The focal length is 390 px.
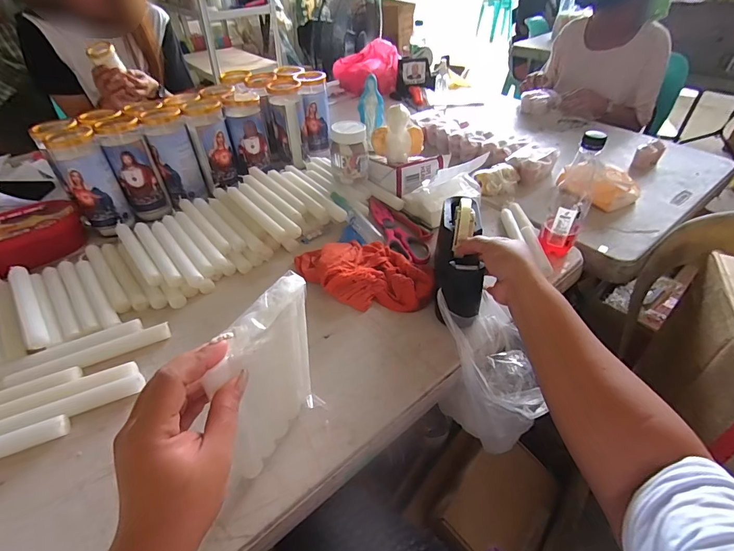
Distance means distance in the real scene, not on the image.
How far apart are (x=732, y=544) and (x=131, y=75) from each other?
139.4cm

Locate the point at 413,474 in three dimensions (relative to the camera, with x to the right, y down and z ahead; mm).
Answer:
(103, 447, 868)

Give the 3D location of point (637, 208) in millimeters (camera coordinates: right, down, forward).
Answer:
(542, -134, 774)

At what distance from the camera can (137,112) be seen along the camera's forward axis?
76.8 cm

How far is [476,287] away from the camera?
53.1 centimetres

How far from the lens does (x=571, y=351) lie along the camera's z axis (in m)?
0.376

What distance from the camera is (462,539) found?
2.494 feet

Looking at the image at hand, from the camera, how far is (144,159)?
2.387 feet

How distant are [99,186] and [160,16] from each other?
94.8 centimetres

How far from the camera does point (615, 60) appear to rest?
126.9cm

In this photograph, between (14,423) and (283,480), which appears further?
(14,423)

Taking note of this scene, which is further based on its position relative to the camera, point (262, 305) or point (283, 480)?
point (283, 480)

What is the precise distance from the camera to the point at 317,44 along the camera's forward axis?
183.9cm

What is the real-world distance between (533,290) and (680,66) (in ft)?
4.517

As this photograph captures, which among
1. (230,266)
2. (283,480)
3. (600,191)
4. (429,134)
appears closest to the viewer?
(283,480)

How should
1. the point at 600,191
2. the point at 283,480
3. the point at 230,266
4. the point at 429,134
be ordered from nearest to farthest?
the point at 283,480
the point at 230,266
the point at 600,191
the point at 429,134

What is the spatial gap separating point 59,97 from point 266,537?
58.95 inches

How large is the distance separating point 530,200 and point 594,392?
1.934ft

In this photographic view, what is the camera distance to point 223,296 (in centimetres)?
60.9

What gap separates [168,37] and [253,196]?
3.277 ft

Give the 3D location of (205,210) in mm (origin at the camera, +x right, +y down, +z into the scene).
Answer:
(-307, -124, 735)

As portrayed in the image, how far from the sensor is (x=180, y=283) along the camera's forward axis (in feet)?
1.953

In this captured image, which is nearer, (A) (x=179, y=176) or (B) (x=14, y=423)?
(B) (x=14, y=423)
